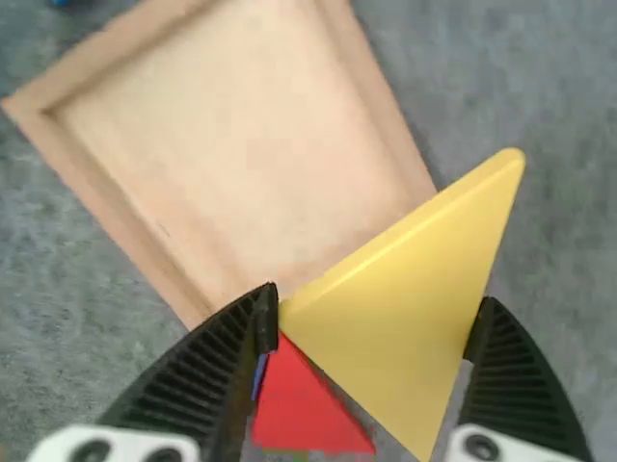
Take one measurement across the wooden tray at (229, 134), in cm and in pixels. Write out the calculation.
Actual size ≈ 12.2 cm
Edge pixels: (104, 226), (366, 42)
Size in pixels = √((366 - 104)² + (226 - 42)²) = 320 px
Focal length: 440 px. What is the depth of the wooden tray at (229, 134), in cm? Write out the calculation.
Depth = focal length × actual size / size in pixels = 440 × 12.2 / 320 = 16.8 cm
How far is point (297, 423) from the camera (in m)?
0.227
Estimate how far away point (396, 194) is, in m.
0.182
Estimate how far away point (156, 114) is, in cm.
16.7
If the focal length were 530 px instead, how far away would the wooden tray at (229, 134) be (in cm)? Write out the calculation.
Depth = focal length × actual size / size in pixels = 530 × 12.2 / 320 = 20.2 cm
